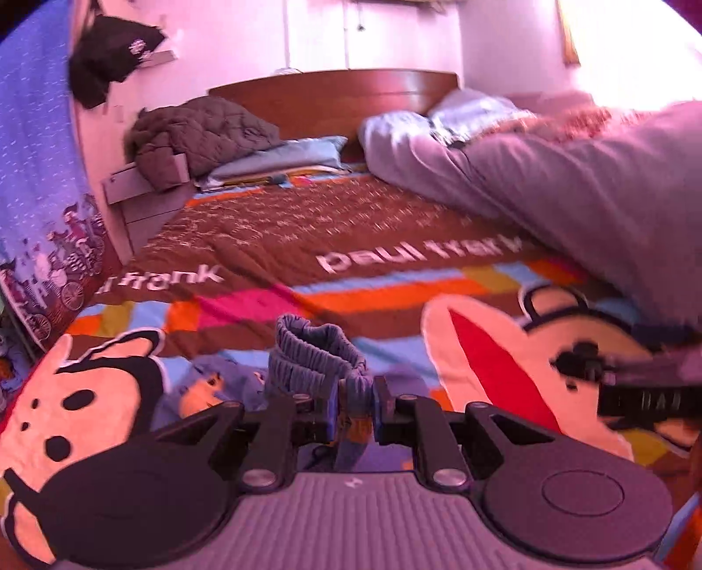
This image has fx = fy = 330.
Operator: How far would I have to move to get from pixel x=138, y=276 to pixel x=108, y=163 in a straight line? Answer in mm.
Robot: 1137 millimetres
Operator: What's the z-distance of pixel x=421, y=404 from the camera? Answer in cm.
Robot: Somewhere near 10.3 centimetres.
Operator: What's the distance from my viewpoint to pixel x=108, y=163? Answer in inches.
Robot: 43.8 inches from the camera.
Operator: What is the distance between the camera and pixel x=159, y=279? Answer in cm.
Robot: Roughly 52.4 centimetres.
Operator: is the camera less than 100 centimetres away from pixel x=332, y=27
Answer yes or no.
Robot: no
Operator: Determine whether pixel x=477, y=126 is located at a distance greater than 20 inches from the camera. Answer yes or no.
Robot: yes
